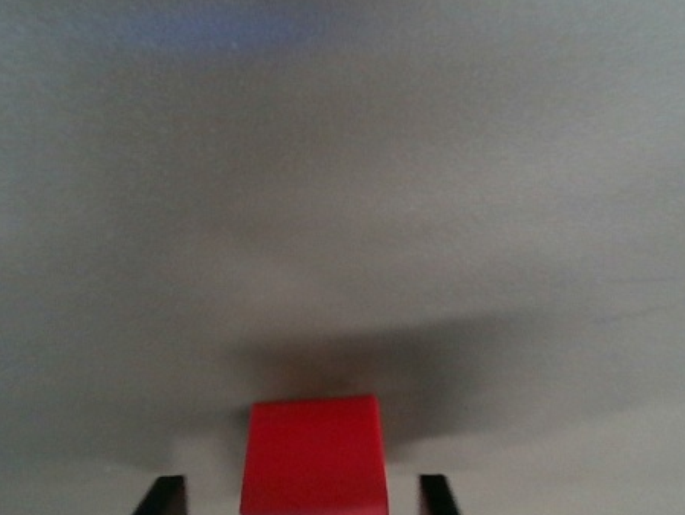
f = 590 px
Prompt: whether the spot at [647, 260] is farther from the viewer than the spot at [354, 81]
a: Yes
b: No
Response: a

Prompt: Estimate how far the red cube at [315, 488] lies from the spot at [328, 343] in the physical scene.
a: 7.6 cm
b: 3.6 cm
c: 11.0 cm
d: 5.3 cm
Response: b

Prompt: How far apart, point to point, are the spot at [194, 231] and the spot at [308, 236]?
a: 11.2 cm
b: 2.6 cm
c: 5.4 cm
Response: b

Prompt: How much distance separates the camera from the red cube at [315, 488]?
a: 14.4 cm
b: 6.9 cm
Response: a

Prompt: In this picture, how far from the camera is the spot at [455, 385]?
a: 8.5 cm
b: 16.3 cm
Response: b

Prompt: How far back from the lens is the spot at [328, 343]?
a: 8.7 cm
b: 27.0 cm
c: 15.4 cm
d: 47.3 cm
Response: c

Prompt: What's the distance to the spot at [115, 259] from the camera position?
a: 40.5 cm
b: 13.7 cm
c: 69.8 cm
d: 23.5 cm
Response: b

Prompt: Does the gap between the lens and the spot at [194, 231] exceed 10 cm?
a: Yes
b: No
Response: a

